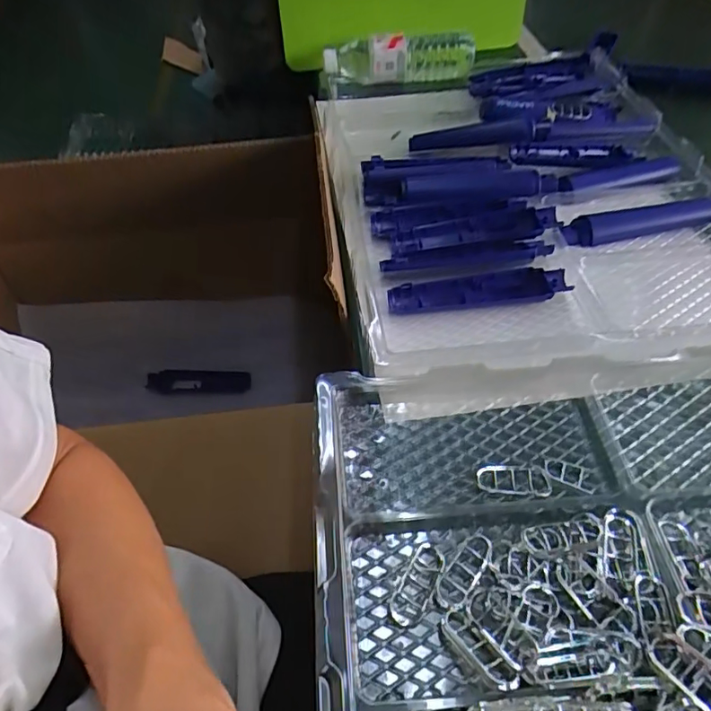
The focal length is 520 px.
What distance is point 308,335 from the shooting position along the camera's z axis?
2.890 feet

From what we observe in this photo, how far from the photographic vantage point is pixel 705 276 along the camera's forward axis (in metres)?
0.51

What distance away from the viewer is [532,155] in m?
0.59

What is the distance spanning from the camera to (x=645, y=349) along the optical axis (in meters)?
0.43

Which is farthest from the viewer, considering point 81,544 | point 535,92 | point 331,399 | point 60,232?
point 60,232

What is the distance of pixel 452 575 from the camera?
0.33 m

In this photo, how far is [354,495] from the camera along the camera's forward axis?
370mm

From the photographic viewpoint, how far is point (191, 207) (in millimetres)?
771

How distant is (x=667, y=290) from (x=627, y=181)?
0.614ft

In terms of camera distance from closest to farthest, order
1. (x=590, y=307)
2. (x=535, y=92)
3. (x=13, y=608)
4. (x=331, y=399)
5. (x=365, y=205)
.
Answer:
(x=13, y=608)
(x=331, y=399)
(x=590, y=307)
(x=365, y=205)
(x=535, y=92)

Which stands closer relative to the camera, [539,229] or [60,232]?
[539,229]

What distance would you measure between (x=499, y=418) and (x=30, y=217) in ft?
2.59

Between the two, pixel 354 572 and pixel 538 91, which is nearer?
pixel 354 572

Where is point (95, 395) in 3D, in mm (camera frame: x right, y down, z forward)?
(-417, 64, 830)

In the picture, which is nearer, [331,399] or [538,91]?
[331,399]

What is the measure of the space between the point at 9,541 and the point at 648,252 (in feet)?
1.92

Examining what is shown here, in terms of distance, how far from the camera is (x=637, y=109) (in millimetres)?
680

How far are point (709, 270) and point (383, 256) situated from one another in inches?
12.79

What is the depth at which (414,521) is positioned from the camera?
1.146 ft

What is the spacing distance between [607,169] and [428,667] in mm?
575

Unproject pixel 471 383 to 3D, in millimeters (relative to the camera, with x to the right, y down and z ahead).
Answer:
(93, 23, 414)

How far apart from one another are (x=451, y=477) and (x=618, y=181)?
1.470 feet

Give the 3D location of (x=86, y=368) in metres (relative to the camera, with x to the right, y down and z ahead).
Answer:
(-0.430, 0.021, 0.827)
